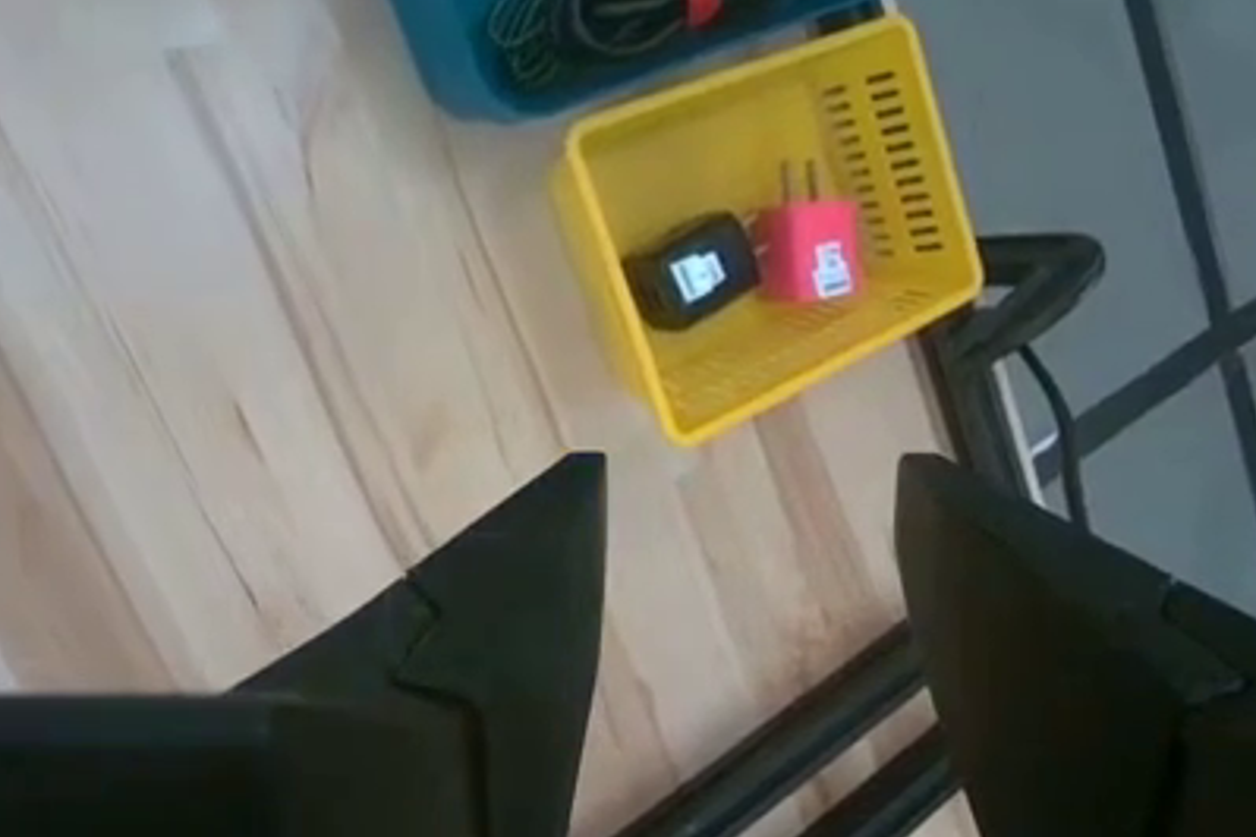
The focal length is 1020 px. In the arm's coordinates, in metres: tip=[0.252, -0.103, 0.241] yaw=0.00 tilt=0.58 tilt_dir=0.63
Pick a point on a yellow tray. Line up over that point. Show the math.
Yellow tray: pixel (628, 309)
Going straight down, the gripper lands at: (329, 351)
Gap right in the image ~ 0.084 m
Gap up in the image ~ 0.014 m
Image right, in the arm's axes = (cos(yaw), sin(yaw)) = (cos(0.00), sin(0.00)) = (1.000, 0.000)
Image up, in the arm's axes = (-sin(yaw), cos(yaw)) = (0.000, 1.000)
Move = gap right * image right + gap up * image up = 0.084 * (1.000, 0.000) + 0.014 * (0.000, 1.000) = (0.084, 0.014) m
Target = tip + move = (0.252, -0.103) + (0.084, 0.014) = (0.336, -0.089) m
Length of the move = sqrt(0.084**2 + 0.014**2) = 0.085 m
Already lined up (within 0.02 m)? 0.085 >= 0.02, so no
